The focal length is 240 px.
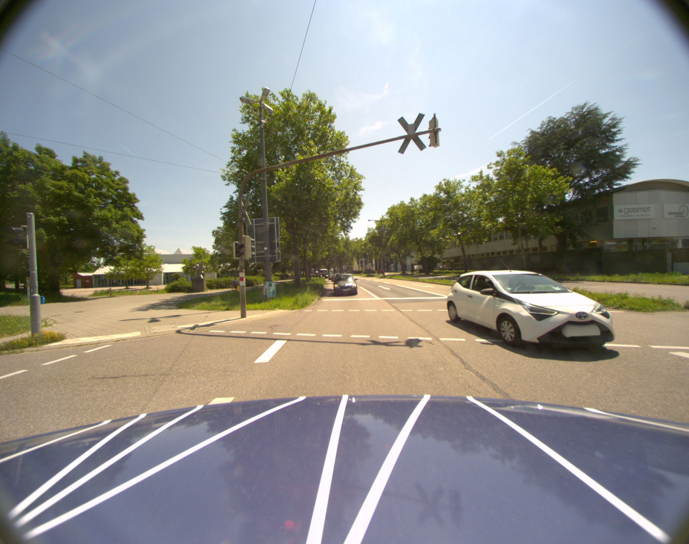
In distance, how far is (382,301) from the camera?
13374 millimetres

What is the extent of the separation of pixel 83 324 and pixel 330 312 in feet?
31.9

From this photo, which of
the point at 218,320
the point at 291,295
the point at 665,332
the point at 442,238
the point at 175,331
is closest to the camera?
the point at 665,332

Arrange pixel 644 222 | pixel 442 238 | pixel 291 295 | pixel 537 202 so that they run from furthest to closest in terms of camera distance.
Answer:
pixel 442 238
pixel 644 222
pixel 537 202
pixel 291 295

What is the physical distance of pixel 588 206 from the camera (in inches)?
940

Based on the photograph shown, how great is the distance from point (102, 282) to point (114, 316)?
8576cm

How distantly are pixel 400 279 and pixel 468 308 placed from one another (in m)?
30.0

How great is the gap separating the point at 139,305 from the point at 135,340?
12.7 m

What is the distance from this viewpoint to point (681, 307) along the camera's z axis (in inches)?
334

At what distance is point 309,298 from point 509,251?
39.7 meters

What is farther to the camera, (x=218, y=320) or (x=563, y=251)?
(x=563, y=251)

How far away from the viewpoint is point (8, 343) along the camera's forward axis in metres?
6.81

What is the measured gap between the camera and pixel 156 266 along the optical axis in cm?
5270

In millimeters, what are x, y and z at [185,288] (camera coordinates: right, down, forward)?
(-16702, 1463, 25244)

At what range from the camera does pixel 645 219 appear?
2496 cm

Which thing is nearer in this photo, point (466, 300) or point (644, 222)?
point (466, 300)

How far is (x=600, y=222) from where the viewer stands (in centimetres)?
2627

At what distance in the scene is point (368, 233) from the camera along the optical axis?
61.7 meters

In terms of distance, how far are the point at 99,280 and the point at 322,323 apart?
314 feet

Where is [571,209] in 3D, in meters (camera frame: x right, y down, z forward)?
(23.45, -6.80, 25.18)

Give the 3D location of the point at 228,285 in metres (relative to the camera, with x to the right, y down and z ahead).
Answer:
(-14.34, 1.29, 29.56)

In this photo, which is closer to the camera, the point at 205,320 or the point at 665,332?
the point at 665,332

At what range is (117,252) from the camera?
1029 inches
